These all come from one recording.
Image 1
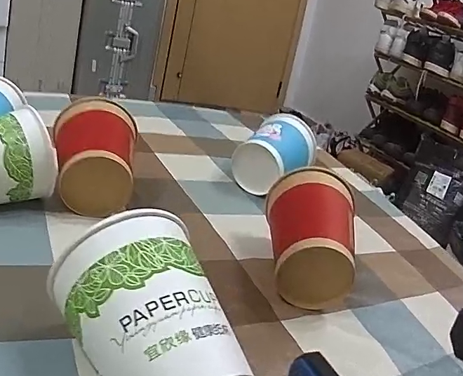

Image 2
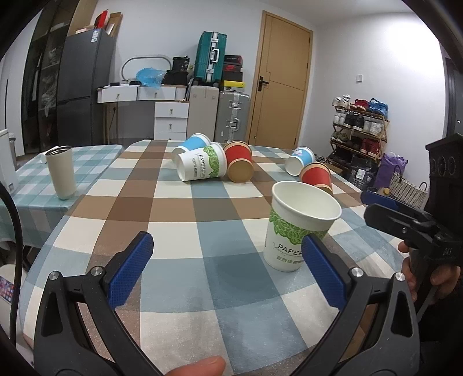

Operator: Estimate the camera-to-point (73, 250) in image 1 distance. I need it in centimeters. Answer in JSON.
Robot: {"value_cm": 17.9}
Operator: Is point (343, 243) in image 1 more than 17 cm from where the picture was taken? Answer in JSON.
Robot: {"value": true}
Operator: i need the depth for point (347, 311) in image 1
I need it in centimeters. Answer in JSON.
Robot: {"value_cm": 29.7}
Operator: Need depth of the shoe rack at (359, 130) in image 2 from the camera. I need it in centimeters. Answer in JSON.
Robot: {"value_cm": 142.7}
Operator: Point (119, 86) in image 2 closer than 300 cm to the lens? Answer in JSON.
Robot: {"value": true}
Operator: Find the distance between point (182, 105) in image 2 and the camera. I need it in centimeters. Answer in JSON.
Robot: {"value_cm": 165.4}
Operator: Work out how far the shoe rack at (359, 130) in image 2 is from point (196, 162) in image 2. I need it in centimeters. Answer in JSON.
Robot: {"value_cm": 188.0}
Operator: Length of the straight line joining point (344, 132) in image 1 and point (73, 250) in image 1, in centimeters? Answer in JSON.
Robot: {"value_cm": 228.2}
